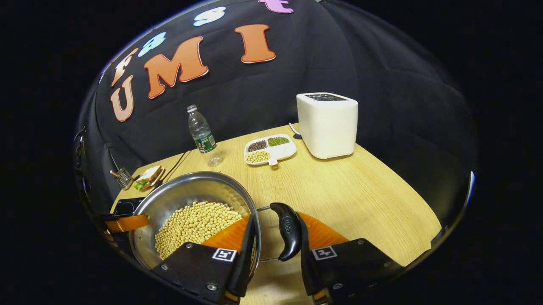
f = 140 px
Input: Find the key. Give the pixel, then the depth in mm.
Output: The camera can't see the key from here.
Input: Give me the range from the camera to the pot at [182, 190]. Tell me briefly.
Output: Depth: 201 millimetres.
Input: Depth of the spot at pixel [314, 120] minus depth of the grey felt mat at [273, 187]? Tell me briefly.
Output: I can't answer that: there isn't a grey felt mat in the photo.
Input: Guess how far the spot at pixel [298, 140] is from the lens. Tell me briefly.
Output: It's about 428 millimetres away.
